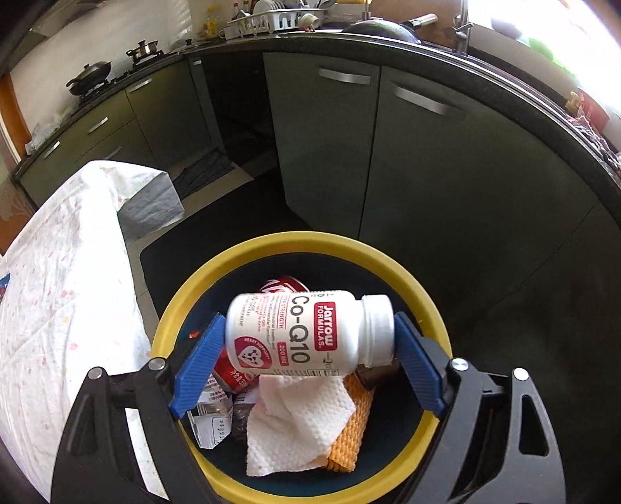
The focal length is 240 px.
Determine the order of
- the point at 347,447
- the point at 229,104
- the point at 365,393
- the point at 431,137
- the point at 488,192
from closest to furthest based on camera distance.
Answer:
1. the point at 347,447
2. the point at 365,393
3. the point at 488,192
4. the point at 431,137
5. the point at 229,104

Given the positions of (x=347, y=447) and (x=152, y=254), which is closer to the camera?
(x=347, y=447)

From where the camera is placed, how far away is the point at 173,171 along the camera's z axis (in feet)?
4.464

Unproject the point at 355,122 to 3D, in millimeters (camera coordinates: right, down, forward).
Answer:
(101, -277, 443)

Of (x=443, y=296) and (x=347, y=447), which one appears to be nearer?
(x=347, y=447)

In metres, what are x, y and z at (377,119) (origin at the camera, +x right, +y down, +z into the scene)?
(0.134, -0.258, 0.394)

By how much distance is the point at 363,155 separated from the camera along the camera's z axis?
49.1 centimetres

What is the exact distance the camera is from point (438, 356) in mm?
73

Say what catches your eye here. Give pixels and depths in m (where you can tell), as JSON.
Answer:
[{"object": "red can", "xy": [283, 285], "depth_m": 0.203}, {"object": "white supplement bottle", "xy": [307, 333], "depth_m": 0.100}, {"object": "crumpled paper towel", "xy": [299, 423], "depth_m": 0.116}, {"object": "yellow-rimmed bin", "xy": [423, 299], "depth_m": 0.167}, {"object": "table", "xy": [58, 310]}]

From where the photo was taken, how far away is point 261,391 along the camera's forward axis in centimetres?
13.5

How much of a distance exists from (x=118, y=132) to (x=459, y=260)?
5.417 feet

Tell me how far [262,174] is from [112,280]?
0.953 meters

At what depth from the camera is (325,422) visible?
11.6 cm

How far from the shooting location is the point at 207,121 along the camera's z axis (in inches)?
49.09

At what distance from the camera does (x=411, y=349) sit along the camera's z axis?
0.272 ft

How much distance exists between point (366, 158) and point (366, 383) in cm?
45.8

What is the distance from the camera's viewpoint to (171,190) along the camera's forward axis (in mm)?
407

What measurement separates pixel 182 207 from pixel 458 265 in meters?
0.593
